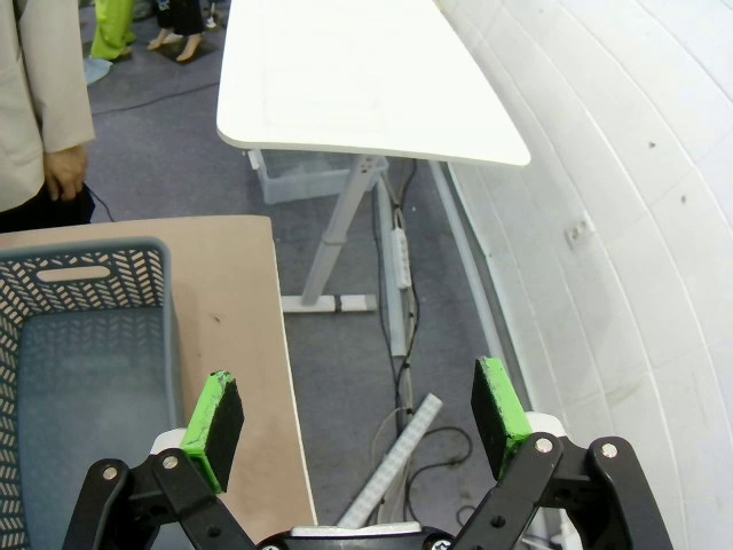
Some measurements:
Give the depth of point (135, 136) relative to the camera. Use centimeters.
158.8 cm
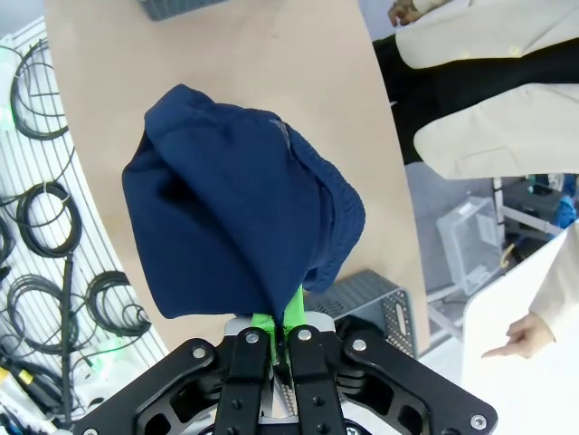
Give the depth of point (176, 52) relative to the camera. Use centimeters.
49.2 cm
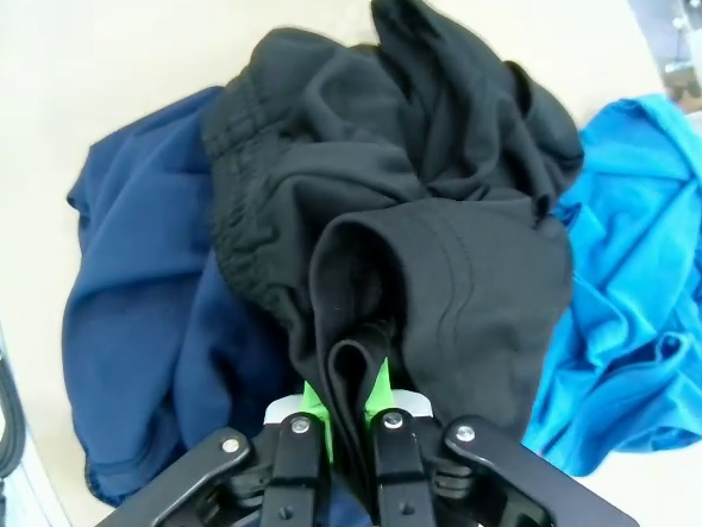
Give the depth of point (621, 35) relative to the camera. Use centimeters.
32.5 cm
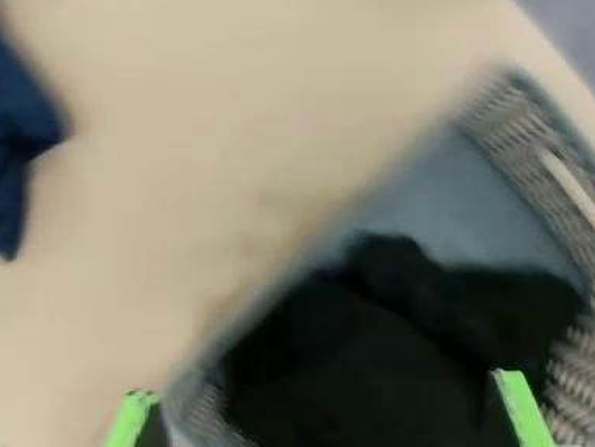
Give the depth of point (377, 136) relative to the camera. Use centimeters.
43.7 cm
